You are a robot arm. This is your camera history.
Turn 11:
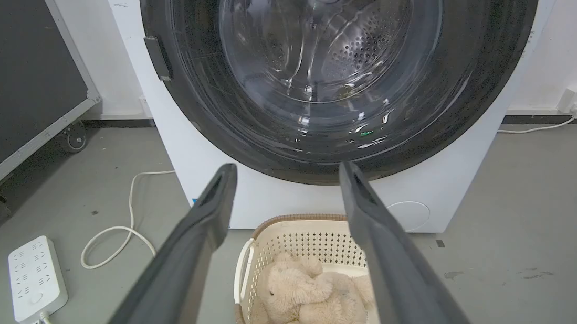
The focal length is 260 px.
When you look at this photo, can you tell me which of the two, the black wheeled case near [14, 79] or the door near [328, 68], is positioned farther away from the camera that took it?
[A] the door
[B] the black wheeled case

B

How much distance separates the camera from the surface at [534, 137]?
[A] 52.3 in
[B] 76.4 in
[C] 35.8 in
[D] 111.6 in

C

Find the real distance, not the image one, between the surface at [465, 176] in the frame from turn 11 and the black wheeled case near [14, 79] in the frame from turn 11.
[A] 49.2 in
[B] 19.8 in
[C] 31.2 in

A

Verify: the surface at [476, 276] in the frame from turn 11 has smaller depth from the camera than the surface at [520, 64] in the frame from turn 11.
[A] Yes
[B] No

B

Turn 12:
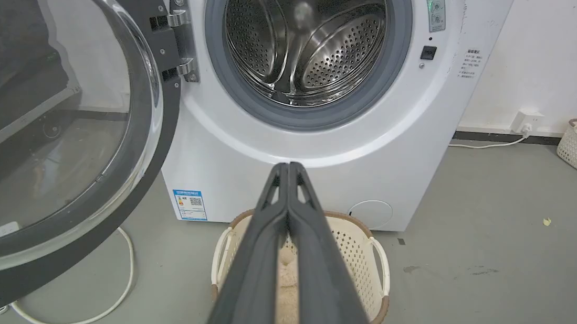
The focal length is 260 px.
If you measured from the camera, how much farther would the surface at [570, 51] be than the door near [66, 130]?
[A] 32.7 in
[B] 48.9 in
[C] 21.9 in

C

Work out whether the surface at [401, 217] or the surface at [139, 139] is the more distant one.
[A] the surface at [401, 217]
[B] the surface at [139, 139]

A

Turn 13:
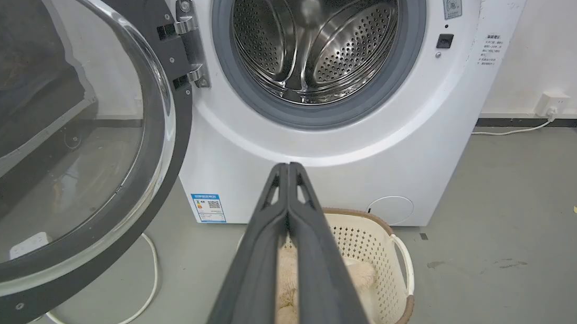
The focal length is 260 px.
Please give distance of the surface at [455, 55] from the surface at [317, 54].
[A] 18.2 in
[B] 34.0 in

A

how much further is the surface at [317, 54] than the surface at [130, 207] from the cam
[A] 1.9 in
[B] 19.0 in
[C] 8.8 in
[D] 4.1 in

B

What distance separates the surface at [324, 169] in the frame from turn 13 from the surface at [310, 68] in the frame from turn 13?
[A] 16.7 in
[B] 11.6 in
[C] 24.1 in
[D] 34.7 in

A

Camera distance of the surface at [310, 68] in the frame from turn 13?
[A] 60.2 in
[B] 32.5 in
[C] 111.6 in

B

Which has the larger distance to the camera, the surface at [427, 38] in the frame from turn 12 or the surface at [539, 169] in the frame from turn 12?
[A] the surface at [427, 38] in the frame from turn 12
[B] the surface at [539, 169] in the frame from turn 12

B

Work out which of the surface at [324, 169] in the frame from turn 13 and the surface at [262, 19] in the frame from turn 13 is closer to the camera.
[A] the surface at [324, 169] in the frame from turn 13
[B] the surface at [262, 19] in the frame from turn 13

A

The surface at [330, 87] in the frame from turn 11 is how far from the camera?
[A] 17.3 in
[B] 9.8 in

A

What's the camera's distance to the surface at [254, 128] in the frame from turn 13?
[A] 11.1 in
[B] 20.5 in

B

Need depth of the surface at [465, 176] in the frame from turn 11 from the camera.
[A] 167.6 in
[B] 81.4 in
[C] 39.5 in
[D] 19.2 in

D

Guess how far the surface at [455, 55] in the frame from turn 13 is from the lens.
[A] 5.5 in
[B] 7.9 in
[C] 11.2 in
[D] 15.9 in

D

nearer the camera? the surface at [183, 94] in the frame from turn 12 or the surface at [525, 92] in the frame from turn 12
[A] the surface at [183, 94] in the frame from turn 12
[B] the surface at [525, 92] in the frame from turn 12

A

